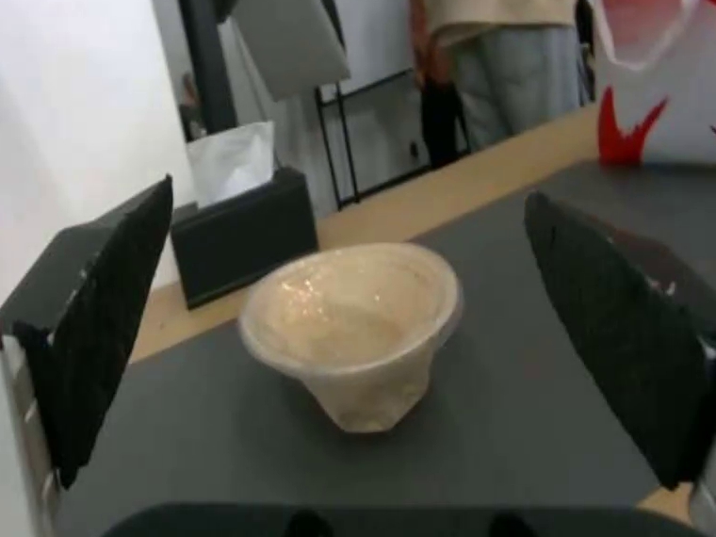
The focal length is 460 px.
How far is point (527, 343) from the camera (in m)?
0.374
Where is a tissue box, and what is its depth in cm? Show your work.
Position in the image: (238, 239)
Opposite edges: (177, 261), (312, 209)
Size in pixels = √((312 - 177)² + (261 - 209)²) = 145 px
Actual size ≈ 19.7 cm
Depth = focal length · actual size / size in pixels = 460 · 19.7 / 145 = 62.5 cm
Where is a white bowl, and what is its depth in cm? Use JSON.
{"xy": [351, 321], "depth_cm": 41.1}
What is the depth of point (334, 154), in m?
3.090
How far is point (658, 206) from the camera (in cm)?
50.3
